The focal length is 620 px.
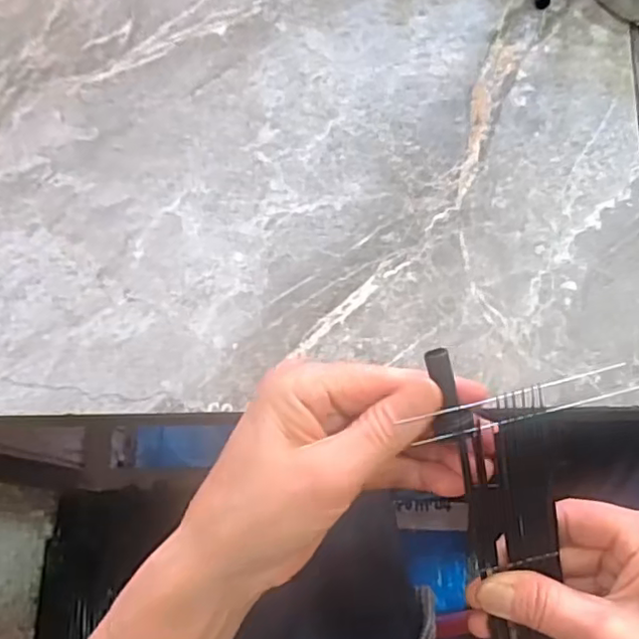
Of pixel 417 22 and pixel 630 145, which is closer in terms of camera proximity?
pixel 630 145

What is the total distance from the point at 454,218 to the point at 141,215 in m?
0.178

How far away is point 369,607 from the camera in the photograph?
0.450m

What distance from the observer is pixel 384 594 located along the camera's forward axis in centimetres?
45.6

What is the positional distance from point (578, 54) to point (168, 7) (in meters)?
0.253

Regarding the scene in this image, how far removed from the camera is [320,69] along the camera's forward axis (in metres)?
0.409

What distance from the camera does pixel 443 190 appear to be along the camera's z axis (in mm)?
366

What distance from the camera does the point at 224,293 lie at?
0.367 metres

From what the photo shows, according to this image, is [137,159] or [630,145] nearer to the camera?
[630,145]

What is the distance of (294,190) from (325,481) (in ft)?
0.656

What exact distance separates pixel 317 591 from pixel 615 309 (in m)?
0.293

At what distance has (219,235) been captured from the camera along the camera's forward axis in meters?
0.381

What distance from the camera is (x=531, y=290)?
33.4cm

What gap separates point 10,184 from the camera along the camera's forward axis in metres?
0.418

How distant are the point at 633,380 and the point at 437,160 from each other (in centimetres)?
17.0

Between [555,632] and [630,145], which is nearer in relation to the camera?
[555,632]

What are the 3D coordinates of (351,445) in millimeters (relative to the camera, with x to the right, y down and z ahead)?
(14, 50, 242)

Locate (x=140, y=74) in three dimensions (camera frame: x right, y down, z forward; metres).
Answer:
(-0.100, -0.141, 0.429)

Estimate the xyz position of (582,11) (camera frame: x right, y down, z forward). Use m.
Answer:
(0.165, -0.188, 0.392)

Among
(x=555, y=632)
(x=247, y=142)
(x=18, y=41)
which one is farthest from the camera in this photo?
(x=18, y=41)

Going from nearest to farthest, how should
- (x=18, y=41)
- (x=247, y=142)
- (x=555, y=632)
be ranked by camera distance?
1. (x=555, y=632)
2. (x=247, y=142)
3. (x=18, y=41)

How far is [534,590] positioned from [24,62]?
42.1cm

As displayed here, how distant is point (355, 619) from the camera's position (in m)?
0.444
